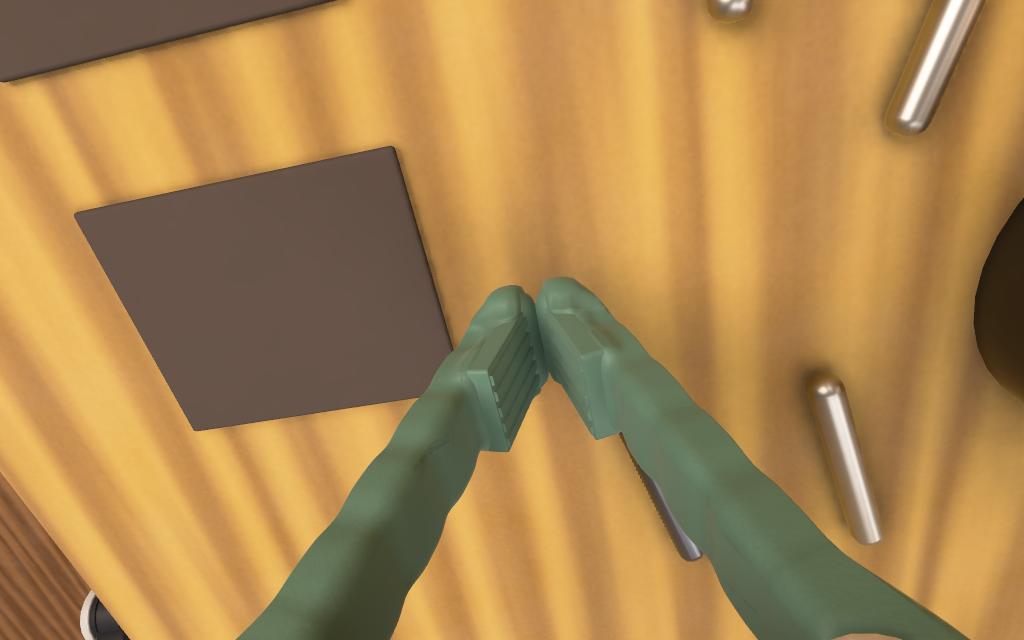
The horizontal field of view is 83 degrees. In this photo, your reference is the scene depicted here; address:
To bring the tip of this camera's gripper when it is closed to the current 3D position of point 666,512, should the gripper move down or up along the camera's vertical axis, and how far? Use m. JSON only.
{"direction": "down", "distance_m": 0.073}

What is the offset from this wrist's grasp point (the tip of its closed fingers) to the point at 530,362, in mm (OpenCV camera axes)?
(-4, 10, -12)

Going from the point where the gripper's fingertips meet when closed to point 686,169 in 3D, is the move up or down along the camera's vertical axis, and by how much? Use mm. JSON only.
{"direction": "up", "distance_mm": 48}

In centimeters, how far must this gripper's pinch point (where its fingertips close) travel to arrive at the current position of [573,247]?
3.1

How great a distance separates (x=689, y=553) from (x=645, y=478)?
0.144 feet

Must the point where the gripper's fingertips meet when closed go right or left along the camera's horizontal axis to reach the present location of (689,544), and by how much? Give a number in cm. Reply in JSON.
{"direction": "right", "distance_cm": 6.2}

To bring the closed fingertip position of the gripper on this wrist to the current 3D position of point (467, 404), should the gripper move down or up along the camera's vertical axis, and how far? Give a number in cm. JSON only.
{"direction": "down", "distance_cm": 1.8}

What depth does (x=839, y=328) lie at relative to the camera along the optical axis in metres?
0.20

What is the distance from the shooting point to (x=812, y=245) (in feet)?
0.61

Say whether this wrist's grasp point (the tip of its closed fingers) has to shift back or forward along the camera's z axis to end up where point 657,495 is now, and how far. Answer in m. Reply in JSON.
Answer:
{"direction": "forward", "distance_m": 0.046}

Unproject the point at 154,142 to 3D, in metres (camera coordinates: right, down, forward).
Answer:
(-0.111, -0.055, 0.179)

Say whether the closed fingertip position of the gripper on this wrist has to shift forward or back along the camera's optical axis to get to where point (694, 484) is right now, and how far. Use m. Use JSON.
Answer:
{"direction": "back", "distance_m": 0.078}

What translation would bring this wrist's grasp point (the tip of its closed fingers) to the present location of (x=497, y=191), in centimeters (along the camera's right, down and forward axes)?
(-1.4, -4.3, 0.5)

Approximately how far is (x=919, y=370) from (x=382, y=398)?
0.633 ft

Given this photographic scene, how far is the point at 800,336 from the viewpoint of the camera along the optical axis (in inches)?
7.90

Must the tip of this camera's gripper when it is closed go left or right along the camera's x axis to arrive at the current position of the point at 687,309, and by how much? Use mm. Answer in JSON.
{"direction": "right", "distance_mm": 51}

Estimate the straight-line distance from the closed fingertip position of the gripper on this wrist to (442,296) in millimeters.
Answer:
41

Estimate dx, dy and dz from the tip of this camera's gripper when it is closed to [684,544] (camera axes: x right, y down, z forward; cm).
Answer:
(6.0, 8.8, 5.7)

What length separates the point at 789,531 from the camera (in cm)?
8.3
